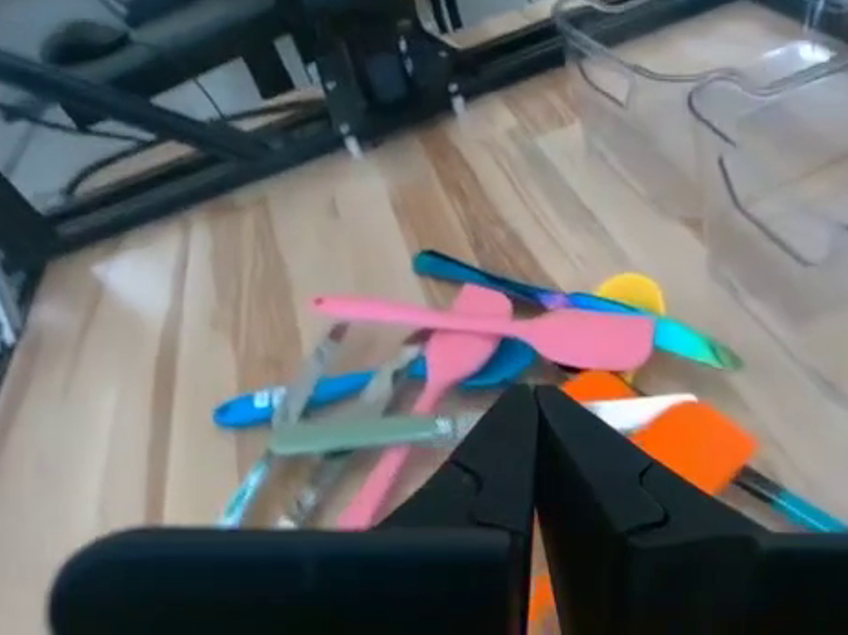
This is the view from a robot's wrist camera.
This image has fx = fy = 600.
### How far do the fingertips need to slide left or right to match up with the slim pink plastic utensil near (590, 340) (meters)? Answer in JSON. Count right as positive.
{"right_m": 0.048}

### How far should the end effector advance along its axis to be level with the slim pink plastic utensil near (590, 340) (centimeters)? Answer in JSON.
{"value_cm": 19.4}

